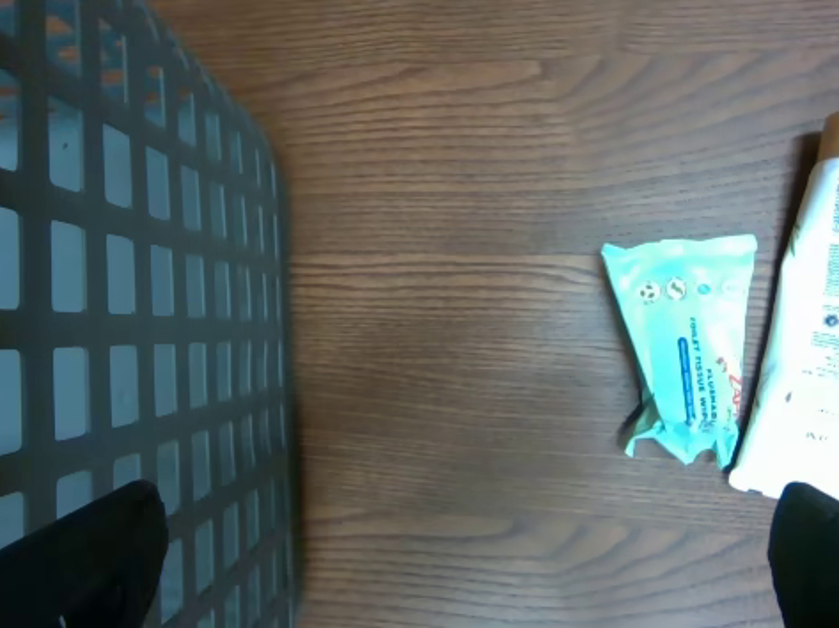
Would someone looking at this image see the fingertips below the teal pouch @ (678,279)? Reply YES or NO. YES.
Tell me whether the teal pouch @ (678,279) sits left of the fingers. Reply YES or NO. NO.
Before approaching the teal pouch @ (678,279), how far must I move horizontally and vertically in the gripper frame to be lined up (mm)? 121 mm right; 51 mm down.
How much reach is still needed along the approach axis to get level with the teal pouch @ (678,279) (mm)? Around 220 mm.
